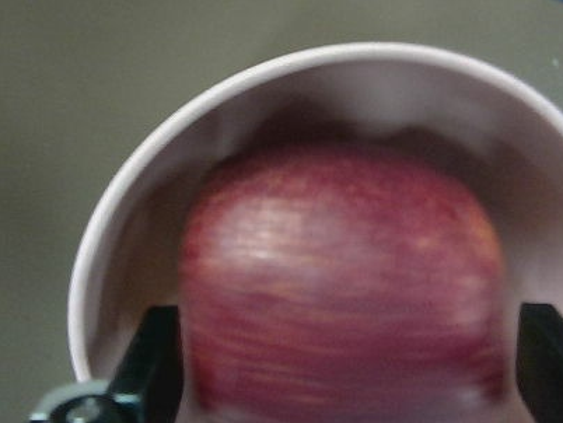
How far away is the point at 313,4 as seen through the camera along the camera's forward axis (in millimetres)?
166

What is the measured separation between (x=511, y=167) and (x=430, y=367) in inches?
2.61

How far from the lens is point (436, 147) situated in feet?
0.542

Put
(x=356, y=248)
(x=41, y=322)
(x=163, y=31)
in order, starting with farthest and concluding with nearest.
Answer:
1. (x=41, y=322)
2. (x=163, y=31)
3. (x=356, y=248)

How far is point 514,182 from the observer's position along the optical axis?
6.71 inches

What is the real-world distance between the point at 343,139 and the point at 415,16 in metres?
0.041

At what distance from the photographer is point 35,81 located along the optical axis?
16.8 centimetres

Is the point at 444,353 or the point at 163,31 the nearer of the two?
the point at 444,353

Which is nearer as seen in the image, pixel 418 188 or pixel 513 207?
pixel 418 188

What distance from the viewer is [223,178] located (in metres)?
0.138

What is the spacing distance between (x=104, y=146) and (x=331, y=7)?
0.070m

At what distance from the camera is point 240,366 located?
0.124 meters

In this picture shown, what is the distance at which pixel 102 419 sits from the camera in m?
0.106

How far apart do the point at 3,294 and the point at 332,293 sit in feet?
0.365

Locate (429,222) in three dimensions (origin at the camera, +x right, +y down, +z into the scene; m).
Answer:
(0.029, 0.002, 0.128)

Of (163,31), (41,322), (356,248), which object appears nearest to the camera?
(356,248)

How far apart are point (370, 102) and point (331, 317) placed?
0.055 m

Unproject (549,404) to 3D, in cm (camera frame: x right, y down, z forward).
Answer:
(5.3, 3.8, 13.0)

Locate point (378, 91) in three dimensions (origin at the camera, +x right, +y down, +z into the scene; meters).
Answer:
(0.023, -0.028, 0.152)

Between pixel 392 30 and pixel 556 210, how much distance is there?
0.065 meters

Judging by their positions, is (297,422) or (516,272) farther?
(516,272)

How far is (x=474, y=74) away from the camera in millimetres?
156

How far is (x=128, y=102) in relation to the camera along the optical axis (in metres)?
0.172
